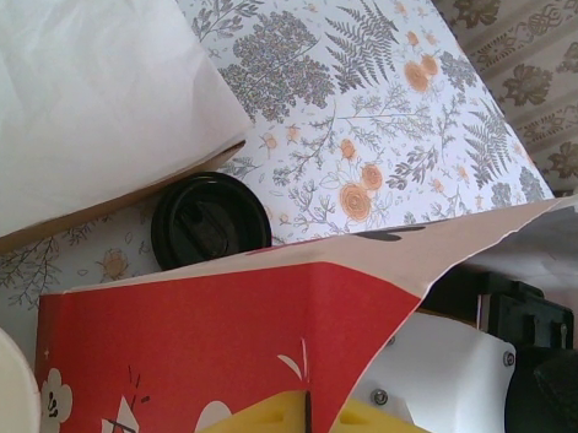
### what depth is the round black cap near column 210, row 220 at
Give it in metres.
Maybe 0.360 meters.

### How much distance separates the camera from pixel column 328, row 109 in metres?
Approximately 0.493 meters.

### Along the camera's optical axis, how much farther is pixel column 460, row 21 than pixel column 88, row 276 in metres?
0.406 meters, approximately.

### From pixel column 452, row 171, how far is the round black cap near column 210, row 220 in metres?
Roughly 0.346 meters.

